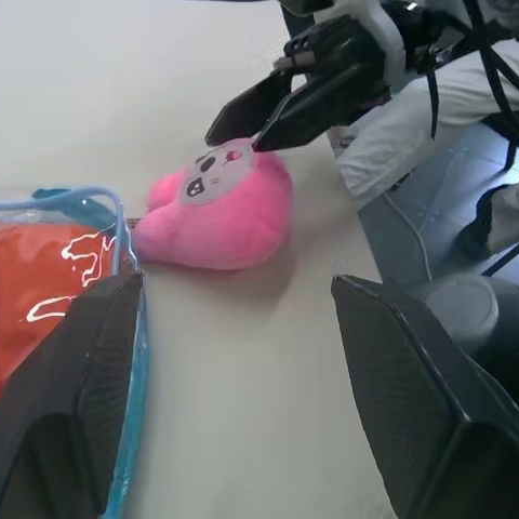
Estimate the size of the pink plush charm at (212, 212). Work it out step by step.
True size ≈ 7.5 cm
Opposite edges: (206, 267), (221, 146)
Size in the image = √((221 − 206)² + (267 − 146)²) = 122 px
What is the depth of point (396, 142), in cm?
85.5
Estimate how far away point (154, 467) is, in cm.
19.0
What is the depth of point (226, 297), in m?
0.253
